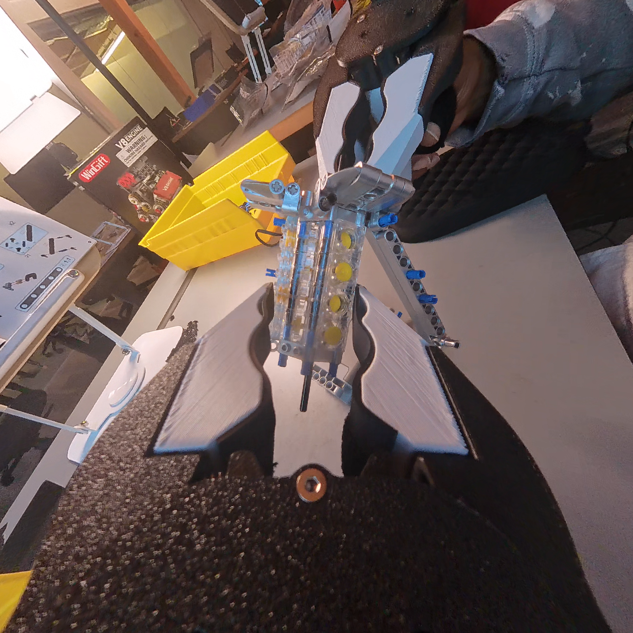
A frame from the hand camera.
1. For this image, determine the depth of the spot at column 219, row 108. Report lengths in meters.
Depth: 2.731 m.
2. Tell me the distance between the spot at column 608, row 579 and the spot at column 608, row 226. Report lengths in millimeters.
Approximately 362 mm.
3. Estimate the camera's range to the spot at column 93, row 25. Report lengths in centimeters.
It's about 343.8 cm away.
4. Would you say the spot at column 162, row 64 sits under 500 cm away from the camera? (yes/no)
yes
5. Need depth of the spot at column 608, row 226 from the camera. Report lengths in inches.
It's 12.2 in away.
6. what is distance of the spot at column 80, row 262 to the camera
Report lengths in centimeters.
That's 38.7 cm.
